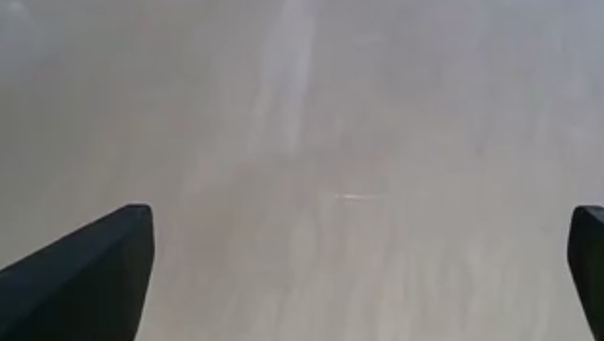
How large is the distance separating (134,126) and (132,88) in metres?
0.028

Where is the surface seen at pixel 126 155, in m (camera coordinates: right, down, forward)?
(-0.084, -0.007, 0.299)

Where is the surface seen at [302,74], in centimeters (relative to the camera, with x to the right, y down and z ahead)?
(0.0, -4.8, 31.0)

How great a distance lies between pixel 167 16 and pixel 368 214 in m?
0.181

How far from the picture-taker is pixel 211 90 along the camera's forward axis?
1.033 ft

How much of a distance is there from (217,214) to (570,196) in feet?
0.465

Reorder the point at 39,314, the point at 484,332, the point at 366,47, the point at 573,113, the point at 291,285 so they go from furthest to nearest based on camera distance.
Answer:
the point at 366,47 > the point at 573,113 > the point at 291,285 > the point at 484,332 > the point at 39,314

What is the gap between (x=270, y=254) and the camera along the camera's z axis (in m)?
0.254

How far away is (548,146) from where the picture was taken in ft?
0.856

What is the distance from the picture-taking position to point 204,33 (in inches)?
13.47

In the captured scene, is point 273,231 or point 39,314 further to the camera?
point 273,231

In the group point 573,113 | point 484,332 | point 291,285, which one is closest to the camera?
point 484,332

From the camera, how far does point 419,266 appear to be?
24.0 cm

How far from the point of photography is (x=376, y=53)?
310mm

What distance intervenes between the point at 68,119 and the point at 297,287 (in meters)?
0.160

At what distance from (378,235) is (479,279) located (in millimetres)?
41

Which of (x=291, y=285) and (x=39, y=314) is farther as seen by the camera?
(x=291, y=285)

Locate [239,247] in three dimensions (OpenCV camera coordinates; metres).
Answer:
(-0.026, 0.031, 0.259)

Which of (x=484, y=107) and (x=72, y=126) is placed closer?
(x=484, y=107)

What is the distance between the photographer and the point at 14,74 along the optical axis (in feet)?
1.154

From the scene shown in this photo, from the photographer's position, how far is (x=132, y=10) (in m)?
0.368

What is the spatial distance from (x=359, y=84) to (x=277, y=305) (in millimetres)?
115

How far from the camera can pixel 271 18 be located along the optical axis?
0.340m
